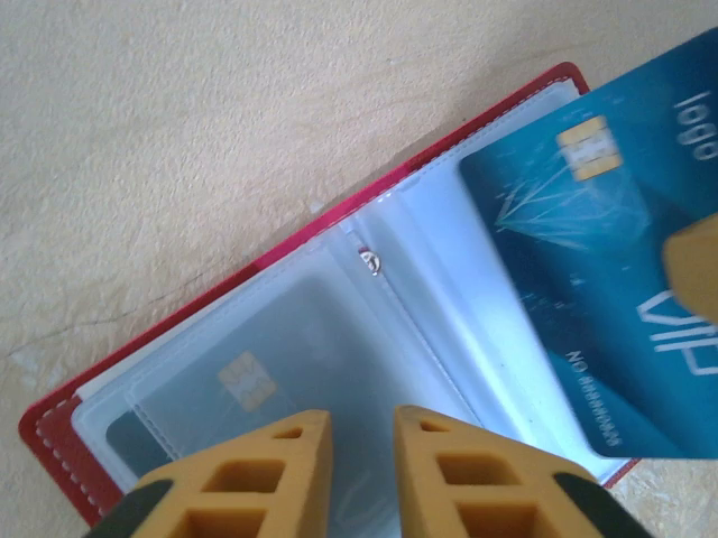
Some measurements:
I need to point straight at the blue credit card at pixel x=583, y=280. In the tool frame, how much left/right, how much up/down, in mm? You'd move 50 millimetres right and 27 millimetres up.
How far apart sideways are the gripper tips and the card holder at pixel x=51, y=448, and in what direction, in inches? Around 2.6 inches left.
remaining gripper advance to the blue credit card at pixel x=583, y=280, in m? 0.016 metres forward.
